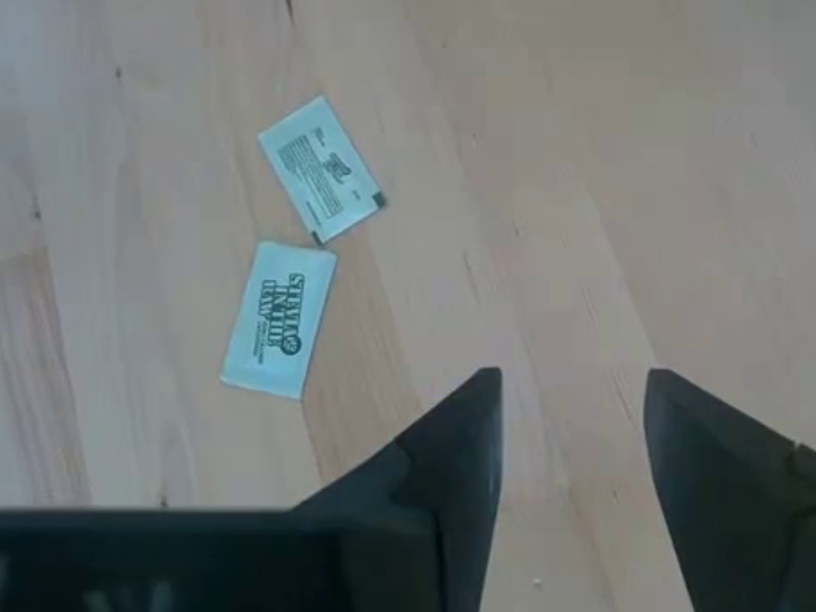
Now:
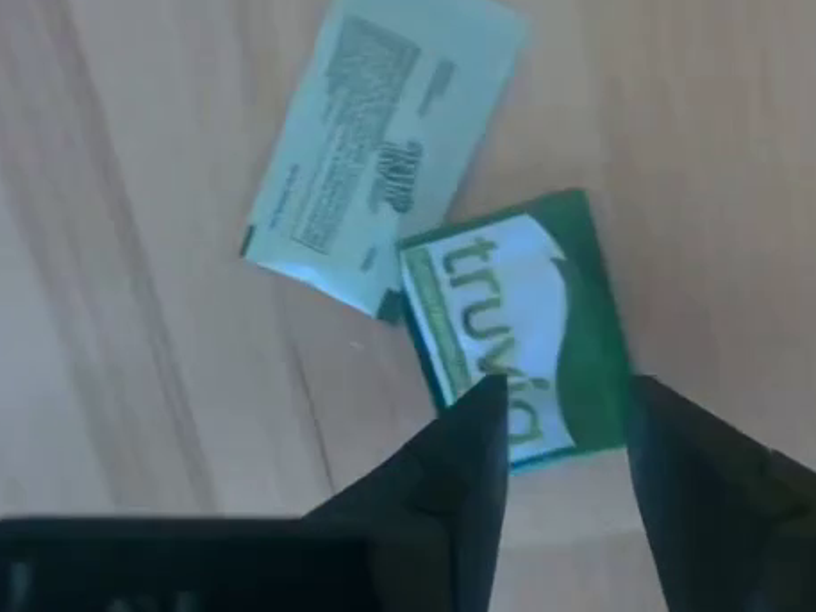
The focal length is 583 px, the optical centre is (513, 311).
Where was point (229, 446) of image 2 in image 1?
out of view
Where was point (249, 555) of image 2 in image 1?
on the gripper
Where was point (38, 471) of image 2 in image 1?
out of view
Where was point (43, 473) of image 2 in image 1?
out of view
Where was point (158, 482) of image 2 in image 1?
out of view
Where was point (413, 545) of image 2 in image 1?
on the gripper
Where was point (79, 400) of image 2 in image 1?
out of view
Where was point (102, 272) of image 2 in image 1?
out of view
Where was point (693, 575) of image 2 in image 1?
on the gripper
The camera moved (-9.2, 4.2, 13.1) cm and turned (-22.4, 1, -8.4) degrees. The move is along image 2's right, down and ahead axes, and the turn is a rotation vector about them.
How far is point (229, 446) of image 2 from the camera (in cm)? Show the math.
Match in image 1: out of view, so can't triangulate
Depth by eye: about 12.8 cm
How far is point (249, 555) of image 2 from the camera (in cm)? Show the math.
Match in image 1: it moves with the camera, so can't triangulate
Depth by eye: about 3.5 cm
